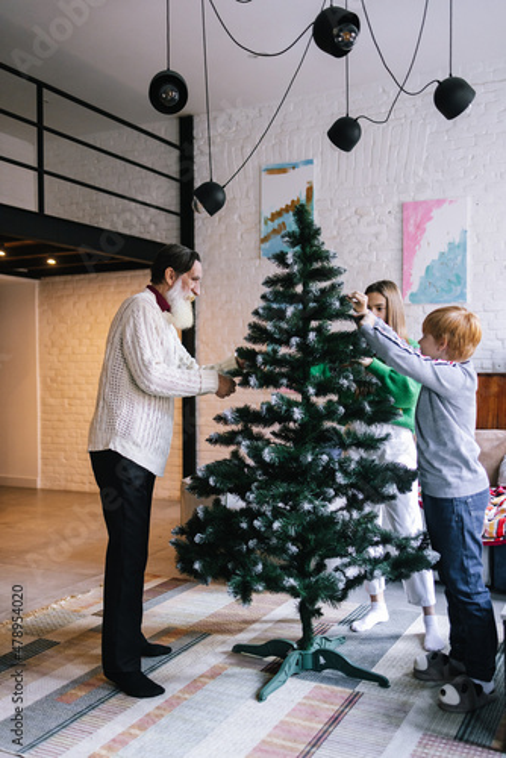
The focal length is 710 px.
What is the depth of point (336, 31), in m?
3.49
